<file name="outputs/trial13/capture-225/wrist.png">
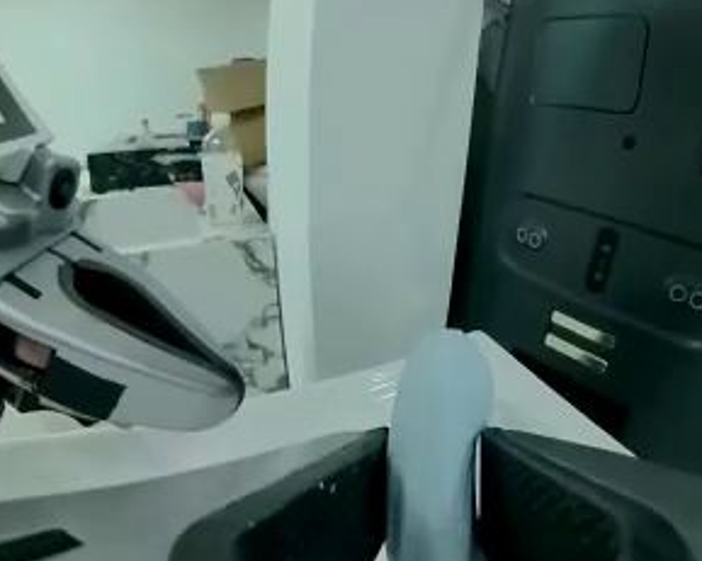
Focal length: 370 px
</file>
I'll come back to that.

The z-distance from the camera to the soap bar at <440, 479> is 91 millimeters.
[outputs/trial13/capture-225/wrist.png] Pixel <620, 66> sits 312 millimeters from the camera.
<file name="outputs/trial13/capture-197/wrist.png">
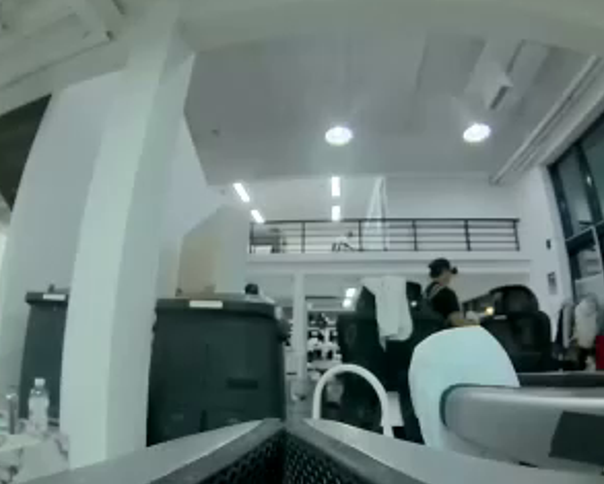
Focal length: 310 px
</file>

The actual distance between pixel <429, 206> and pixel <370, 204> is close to 1378 millimeters.
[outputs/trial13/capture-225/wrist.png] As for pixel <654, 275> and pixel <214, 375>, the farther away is pixel <654, 275>.
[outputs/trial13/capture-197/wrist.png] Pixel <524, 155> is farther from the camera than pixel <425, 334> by 4677 millimeters.
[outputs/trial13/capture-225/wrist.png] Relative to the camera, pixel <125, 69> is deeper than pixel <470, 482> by 2836 millimeters.
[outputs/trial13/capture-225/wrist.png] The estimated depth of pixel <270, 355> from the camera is 696 millimeters.
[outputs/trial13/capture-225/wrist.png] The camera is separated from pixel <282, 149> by 497 millimeters.
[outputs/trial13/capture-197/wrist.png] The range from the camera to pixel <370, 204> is 6959 millimeters.
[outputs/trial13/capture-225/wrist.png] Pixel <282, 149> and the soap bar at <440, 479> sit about 483 millimeters from each other.
